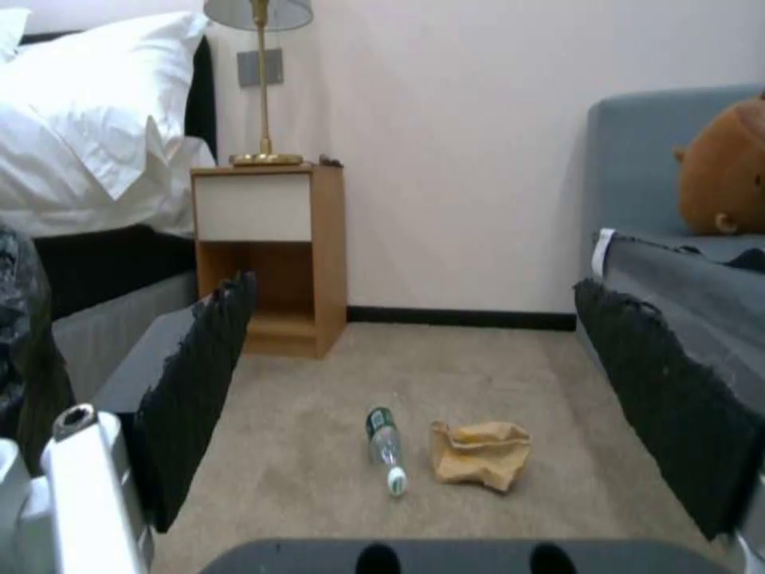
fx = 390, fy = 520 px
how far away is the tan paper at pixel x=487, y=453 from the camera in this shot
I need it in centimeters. Depth: 71.6cm.
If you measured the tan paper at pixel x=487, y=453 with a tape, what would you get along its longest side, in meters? Looks like 0.174m.
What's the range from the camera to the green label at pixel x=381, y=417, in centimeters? Close to 77.6cm.
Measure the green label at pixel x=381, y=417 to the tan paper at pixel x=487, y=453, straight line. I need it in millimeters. Close to 209mm.
